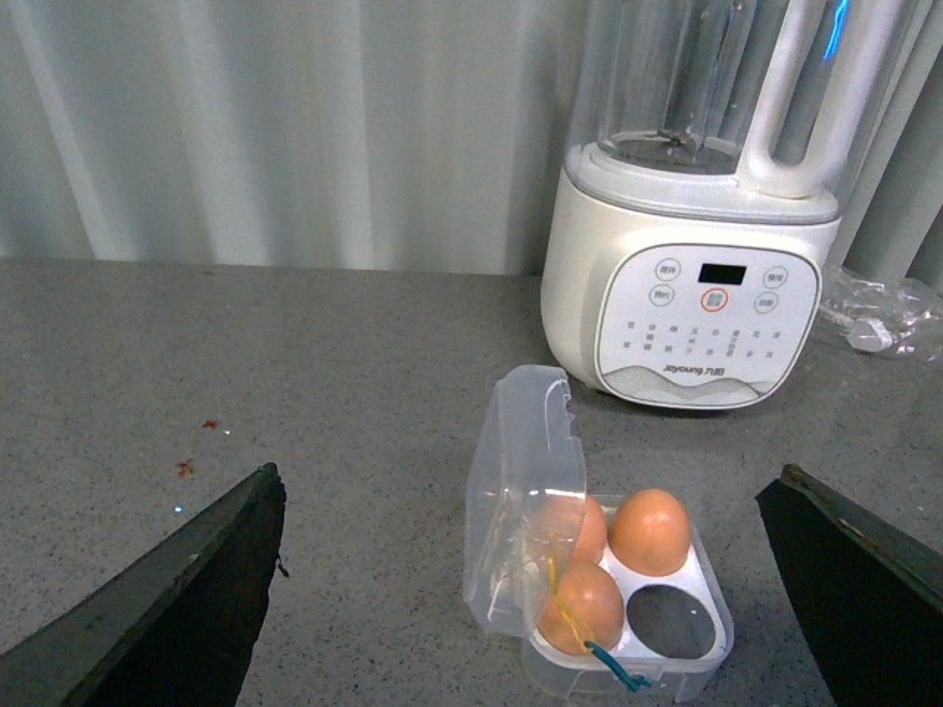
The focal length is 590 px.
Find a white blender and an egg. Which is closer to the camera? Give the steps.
White blender: pixel (709, 176), depth ≈ 42.7 cm
Egg: pixel (650, 533), depth ≈ 31.1 cm
Compare the depths: 31.1 < 42.7
Closer: egg
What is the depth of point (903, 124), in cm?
60.1
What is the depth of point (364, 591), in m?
0.332
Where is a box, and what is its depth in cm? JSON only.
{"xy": [528, 457], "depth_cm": 22.9}
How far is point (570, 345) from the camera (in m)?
0.474
